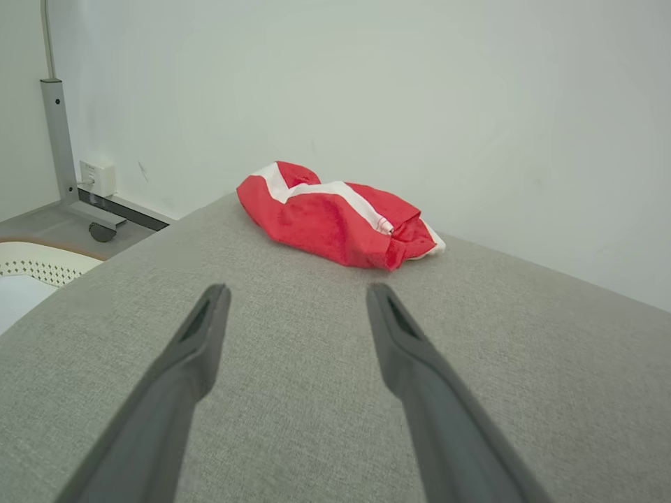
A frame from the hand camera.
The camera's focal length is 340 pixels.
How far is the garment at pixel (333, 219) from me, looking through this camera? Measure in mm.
around 348 mm
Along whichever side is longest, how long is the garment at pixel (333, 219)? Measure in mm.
around 247 mm
